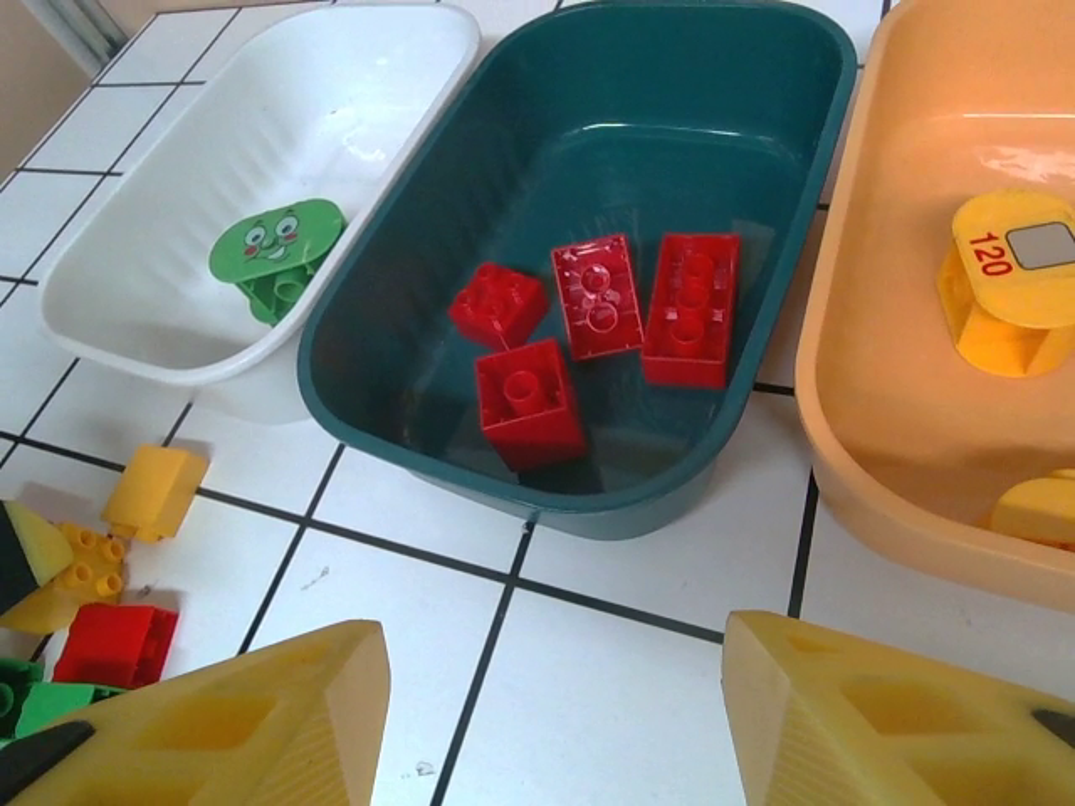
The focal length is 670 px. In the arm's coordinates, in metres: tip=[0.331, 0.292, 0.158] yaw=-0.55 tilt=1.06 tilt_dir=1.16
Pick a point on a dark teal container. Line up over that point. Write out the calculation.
Dark teal container: at (739, 101)
Where the gripper would land: (663, 760)
Gap right in the image: about 0.073 m
Gap up in the image: about 0.272 m
Image right, in the arm's axes = (cos(yaw), sin(yaw)) = (cos(-0.55), sin(-0.55)) = (0.853, -0.523)
Image up, in the arm's axes = (-sin(yaw), cos(yaw)) = (0.523, 0.853)
Move = gap right * image right + gap up * image up = 0.073 * (0.853, -0.523) + 0.272 * (0.523, 0.853) = (0.205, 0.194) m
Goal = tip + move = (0.331, 0.292) + (0.205, 0.194) = (0.536, 0.486) m
Distance to move = sqrt(0.205^2 + 0.194^2) = 0.282 m
Lined up before the move (within 0.02 m)? 0.282 >= 0.02, so no
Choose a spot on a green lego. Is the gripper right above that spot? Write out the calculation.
Green lego: at (277, 252)
Where the gripper would land: (663, 760)
Gap right in the image: about -0.132 m
Gap up in the image: about 0.188 m
Image right, in the arm's axes = (cos(yaw), sin(yaw)) = (cos(-0.55), sin(-0.55)) = (0.853, -0.523)
Image up, in the arm's axes = (-sin(yaw), cos(yaw)) = (0.523, 0.853)
Move = gap right * image right + gap up * image up = -0.132 * (0.853, -0.523) + 0.188 * (0.523, 0.853) = (-0.014, 0.229) m
Goal = tip + move = (0.331, 0.292) + (-0.014, 0.229) = (0.317, 0.521) m
Distance to move = sqrt((-0.014)^2 + 0.229^2) = 0.229 m
Lined up (within 0.02 m)? 0.229 >= 0.02, so no
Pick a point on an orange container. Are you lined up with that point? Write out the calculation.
Orange container: at (874, 303)
Where the gripper would land: (663, 760)
Gap right in the image: about 0.105 m
Gap up in the image: about 0.160 m
Image right, in the arm's axes = (cos(yaw), sin(yaw)) = (cos(-0.55), sin(-0.55)) = (0.853, -0.523)
Image up, in the arm's axes = (-sin(yaw), cos(yaw)) = (0.523, 0.853)
Move = gap right * image right + gap up * image up = 0.105 * (0.853, -0.523) + 0.160 * (0.523, 0.853) = (0.173, 0.082) m
Goal = tip + move = (0.331, 0.292) + (0.173, 0.082) = (0.504, 0.374) m
Distance to move = sqrt(0.173^2 + 0.082^2) = 0.191 m
Lined up (within 0.02 m)? 0.191 >= 0.02, so no
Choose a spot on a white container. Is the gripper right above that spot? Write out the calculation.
White container: at (336, 118)
Where the gripper would land: (663, 760)
Gap right in the image: about -0.160 m
Gap up in the image: about 0.365 m
Image right, in the arm's axes = (cos(yaw), sin(yaw)) = (cos(-0.55), sin(-0.55)) = (0.853, -0.523)
Image up, in the arm's axes = (-sin(yaw), cos(yaw)) = (0.523, 0.853)
Move = gap right * image right + gap up * image up = -0.160 * (0.853, -0.523) + 0.365 * (0.523, 0.853) = (0.054, 0.395) m
Goal = tip + move = (0.331, 0.292) + (0.054, 0.395) = (0.385, 0.687) m
Distance to move = sqrt(0.054^2 + 0.395^2) = 0.399 m
Lined up (within 0.02 m)? 0.399 >= 0.02, so no
